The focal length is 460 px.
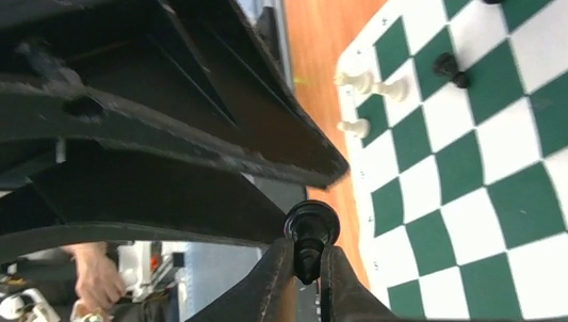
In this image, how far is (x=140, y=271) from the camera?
1.10 meters

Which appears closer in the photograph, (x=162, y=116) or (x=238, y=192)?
(x=162, y=116)

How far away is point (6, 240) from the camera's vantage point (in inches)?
6.25

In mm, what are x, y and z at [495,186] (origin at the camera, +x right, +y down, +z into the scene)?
(117, 14, 242)

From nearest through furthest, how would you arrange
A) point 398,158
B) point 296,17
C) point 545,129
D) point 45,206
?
point 45,206 → point 545,129 → point 398,158 → point 296,17

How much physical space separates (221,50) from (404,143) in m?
0.19

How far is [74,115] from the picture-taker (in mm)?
121

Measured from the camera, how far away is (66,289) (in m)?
1.13

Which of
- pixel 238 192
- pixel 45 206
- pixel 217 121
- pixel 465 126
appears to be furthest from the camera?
pixel 465 126

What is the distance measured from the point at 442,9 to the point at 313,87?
0.18 meters

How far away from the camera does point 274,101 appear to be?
155 millimetres

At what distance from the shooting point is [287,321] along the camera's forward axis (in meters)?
0.12

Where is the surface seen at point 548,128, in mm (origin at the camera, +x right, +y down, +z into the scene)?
(131, -16, 215)

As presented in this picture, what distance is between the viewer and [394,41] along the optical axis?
0.34m

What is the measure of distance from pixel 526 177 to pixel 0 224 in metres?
0.23

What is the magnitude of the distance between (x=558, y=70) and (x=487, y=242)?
96 mm

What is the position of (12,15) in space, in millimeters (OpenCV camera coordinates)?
(-64, -34, 117)

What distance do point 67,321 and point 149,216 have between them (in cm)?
109.4

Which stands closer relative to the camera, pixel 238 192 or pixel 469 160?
pixel 238 192

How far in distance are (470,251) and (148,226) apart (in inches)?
7.08

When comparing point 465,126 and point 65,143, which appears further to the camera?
point 465,126

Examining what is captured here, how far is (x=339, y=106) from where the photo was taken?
16.11 inches

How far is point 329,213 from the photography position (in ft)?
0.51
